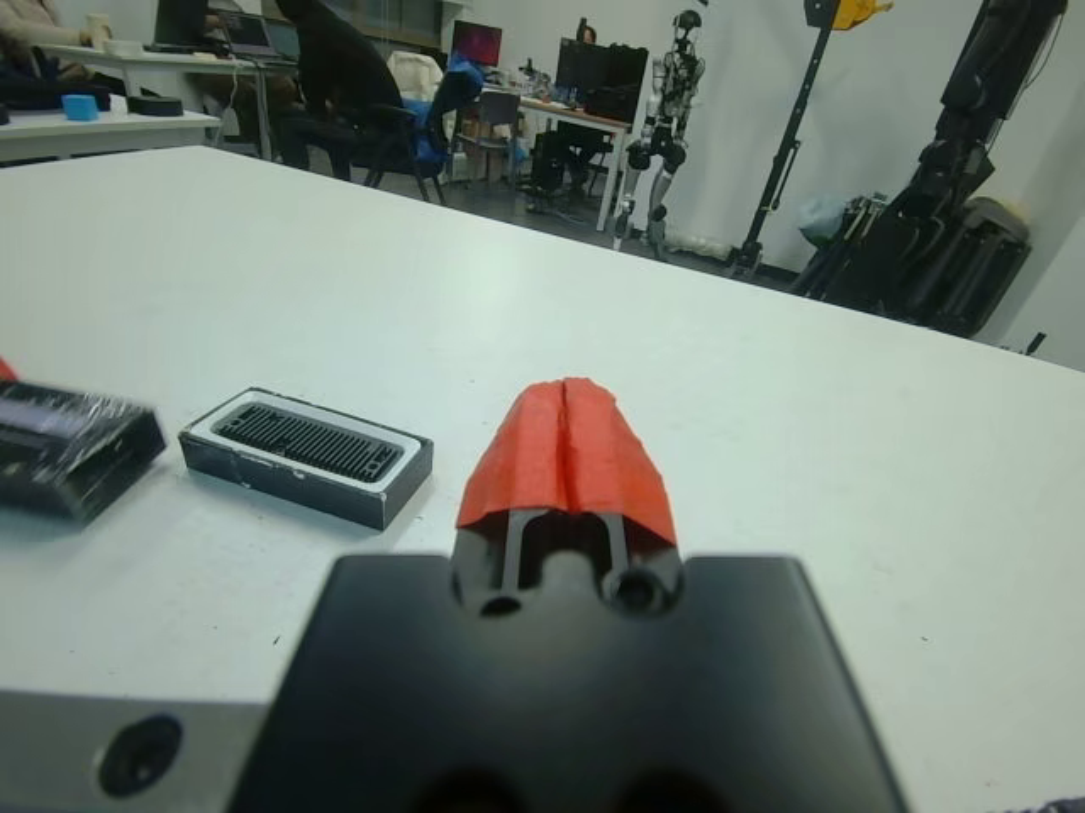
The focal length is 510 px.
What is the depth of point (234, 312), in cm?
37.8
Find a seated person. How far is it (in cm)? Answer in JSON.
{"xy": [339, 77], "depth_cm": 216.8}
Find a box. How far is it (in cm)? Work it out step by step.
Location: (280, 475)
Endpoints: (201, 418), (416, 489)
Size in pixels = √((416 - 201)² + (489 - 418)²) = 226 px
Real size ≈ 10.8 cm
Distance = focal length · real size / size in pixels = 510 · 10.8 / 226 = 24.4 cm
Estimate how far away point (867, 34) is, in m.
2.51
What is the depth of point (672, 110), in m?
2.73
